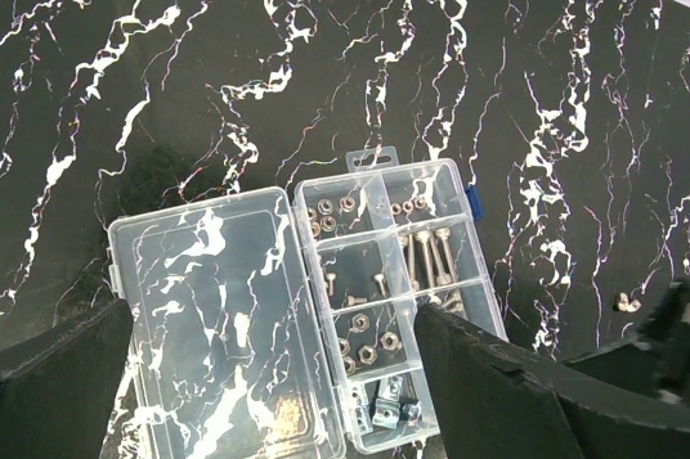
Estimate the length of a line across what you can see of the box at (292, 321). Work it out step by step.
Actual size ~ 27.1 cm
Edge pixels: (136, 364), (485, 269)
Apparent size = sqrt((485 - 136)**2 + (364 - 269)**2) = 362 px
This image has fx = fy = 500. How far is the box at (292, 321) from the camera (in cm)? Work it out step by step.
Distance from the camera = focal length * actual size / apparent size = 500 * 27.1 / 362 = 37.4 cm
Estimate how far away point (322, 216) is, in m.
0.407
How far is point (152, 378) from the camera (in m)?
0.362
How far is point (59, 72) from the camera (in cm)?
39.5
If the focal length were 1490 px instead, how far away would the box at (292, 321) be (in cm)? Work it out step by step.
Distance from the camera = focal length * actual size / apparent size = 1490 * 27.1 / 362 = 111.5 cm
